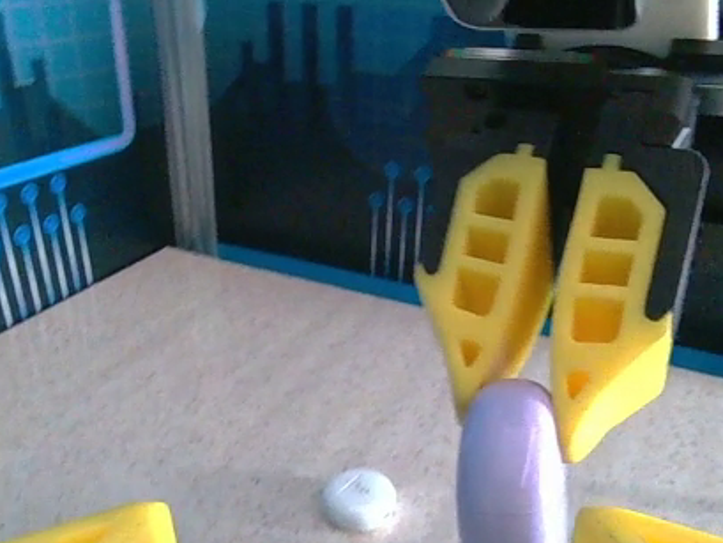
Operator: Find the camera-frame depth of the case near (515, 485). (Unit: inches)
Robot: 5.2 inches.
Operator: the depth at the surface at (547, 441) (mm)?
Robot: 140 millimetres.
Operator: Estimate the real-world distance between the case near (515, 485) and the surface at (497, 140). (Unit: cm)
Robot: 8.5 centimetres.
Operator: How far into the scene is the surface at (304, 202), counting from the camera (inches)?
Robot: 33.3 inches.
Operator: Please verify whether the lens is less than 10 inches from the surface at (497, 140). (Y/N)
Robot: Y.
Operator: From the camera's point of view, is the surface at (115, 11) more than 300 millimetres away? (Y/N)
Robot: Y.
